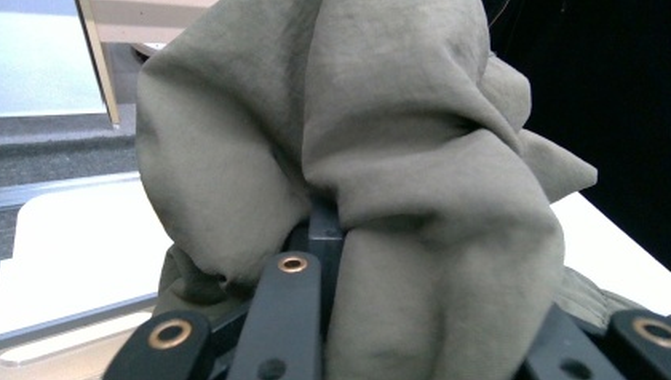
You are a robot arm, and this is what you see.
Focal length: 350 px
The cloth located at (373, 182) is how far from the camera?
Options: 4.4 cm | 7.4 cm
7.4 cm
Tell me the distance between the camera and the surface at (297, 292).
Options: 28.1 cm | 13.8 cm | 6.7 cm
6.7 cm
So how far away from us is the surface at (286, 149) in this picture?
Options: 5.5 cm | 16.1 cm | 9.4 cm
9.4 cm
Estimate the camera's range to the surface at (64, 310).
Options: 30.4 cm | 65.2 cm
30.4 cm
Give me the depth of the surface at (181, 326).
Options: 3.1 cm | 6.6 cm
6.6 cm
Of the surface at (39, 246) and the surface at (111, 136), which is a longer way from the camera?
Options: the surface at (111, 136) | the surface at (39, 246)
the surface at (111, 136)
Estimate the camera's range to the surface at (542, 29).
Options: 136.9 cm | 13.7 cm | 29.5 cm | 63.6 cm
136.9 cm
